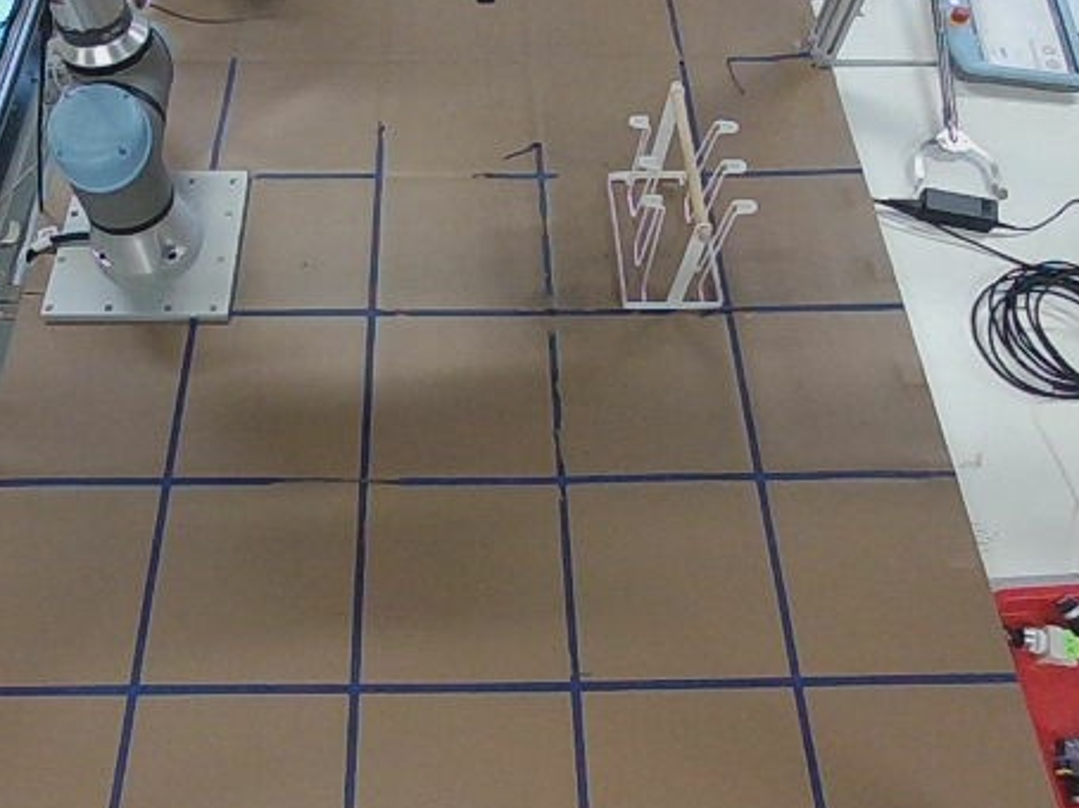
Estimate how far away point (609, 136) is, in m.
1.331
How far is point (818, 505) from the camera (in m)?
1.038
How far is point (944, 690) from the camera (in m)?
0.935
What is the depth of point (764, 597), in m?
0.986
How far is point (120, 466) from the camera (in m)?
1.072
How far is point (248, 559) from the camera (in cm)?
101.5
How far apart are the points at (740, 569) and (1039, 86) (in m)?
1.046
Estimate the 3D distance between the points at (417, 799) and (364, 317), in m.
0.585
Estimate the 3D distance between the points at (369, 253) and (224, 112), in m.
0.356
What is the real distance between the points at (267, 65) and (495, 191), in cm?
44.5
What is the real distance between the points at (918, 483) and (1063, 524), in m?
0.223
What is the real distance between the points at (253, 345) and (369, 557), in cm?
32.9
